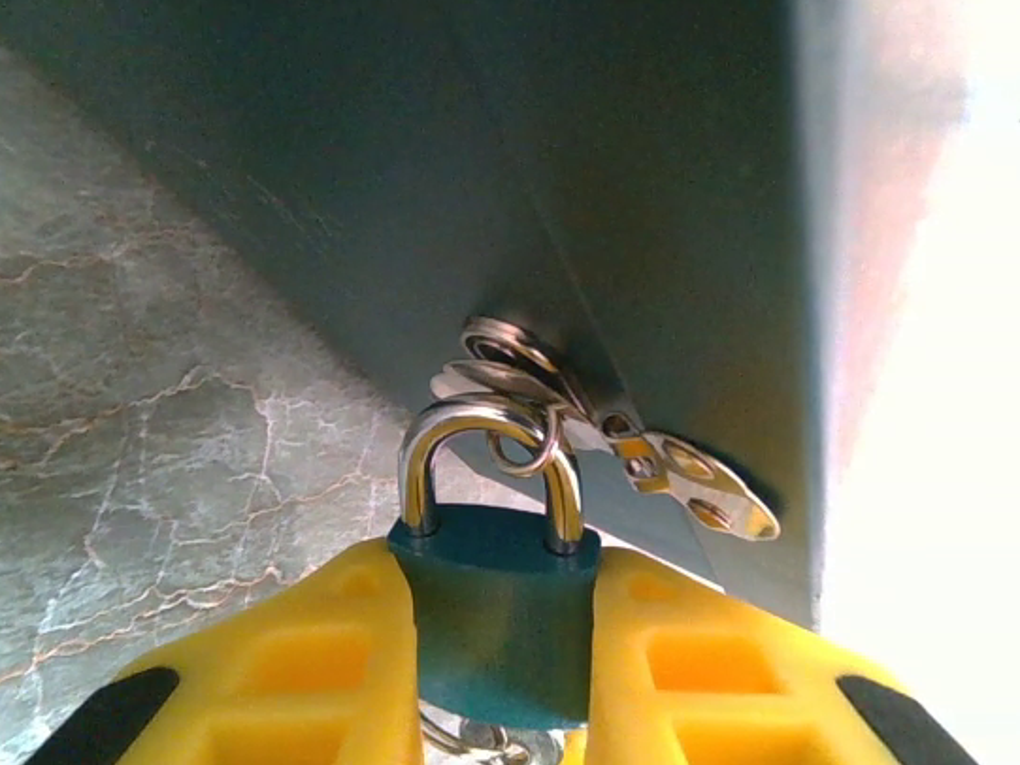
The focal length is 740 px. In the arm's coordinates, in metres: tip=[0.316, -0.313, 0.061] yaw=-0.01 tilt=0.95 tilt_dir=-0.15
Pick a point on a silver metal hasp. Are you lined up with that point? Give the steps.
Silver metal hasp: at (683, 477)
Spot straight below the gripper: (261, 445)
Error right in the image ≈ 0.009 m
Error up in the image ≈ 0.022 m, ignoring height (the point only appears below the landing spot because of the viewpoint)
Image right, in the arm's axes = (cos(yaw), sin(yaw)) = (cos(-0.01), sin(-0.01)) = (1.000, -0.010)
Image up, in the arm's axes = (-sin(yaw), cos(yaw)) = (0.010, 1.000)
Move = error right × image right + error up × image up = 0.009 × (1.000, -0.010) + 0.022 × (0.010, 1.000) = (0.009, 0.022) m
Target = tip + move = (0.316, -0.313) + (0.009, 0.022) = (0.325, -0.291) m
Distance to move = √(0.009² + 0.022²) = 0.024 m
Lined up (within 0.02 m)? 0.024 ≥ 0.02, so no
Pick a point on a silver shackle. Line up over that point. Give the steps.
Silver shackle: at (417, 475)
Spot straight below the gripper: (261, 445)
Error right in the image ≈ -0.006 m, ignoring height (the point only appears right of the landing spot because of the viewpoint)
Error up in the image ≈ 0.020 m, ignoring height (the point only appears below the landing spot because of the viewpoint)
Image right, in the arm's axes = (cos(yaw), sin(yaw)) = (cos(-0.01), sin(-0.01)) = (1.000, -0.010)
Image up, in the arm's axes = (-sin(yaw), cos(yaw)) = (0.010, 1.000)
Move = error right × image right + error up × image up = -0.006 × (1.000, -0.010) + 0.020 × (0.010, 1.000) = (-0.006, 0.020) m
Target = tip + move = (0.316, -0.313) + (-0.006, 0.020) = (0.310, -0.293) m
Distance to move = √((-0.006)² + 0.020²) = 0.021 m
Lined up already (within 0.02 m)? 0.021 ≥ 0.02, so no
